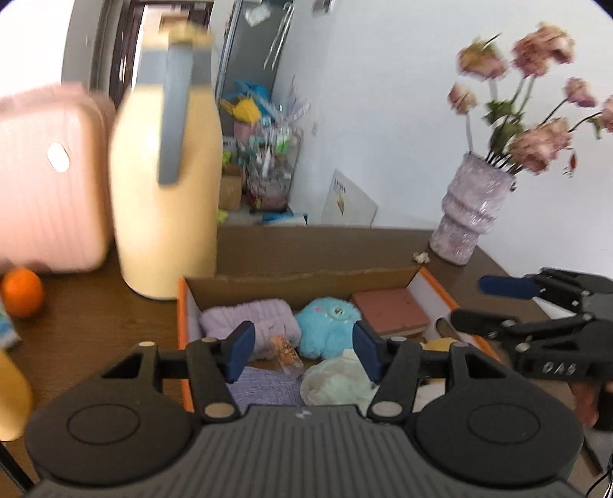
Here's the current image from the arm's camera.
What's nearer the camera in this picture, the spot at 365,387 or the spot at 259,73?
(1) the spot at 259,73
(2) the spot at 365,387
2
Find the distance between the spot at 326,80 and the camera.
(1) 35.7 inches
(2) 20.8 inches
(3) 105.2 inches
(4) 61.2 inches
4
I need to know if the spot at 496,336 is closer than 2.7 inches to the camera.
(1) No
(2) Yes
1
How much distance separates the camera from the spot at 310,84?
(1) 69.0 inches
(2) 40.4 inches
1
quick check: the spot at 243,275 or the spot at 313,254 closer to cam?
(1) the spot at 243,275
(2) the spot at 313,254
1
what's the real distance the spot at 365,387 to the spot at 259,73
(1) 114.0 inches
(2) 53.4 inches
1
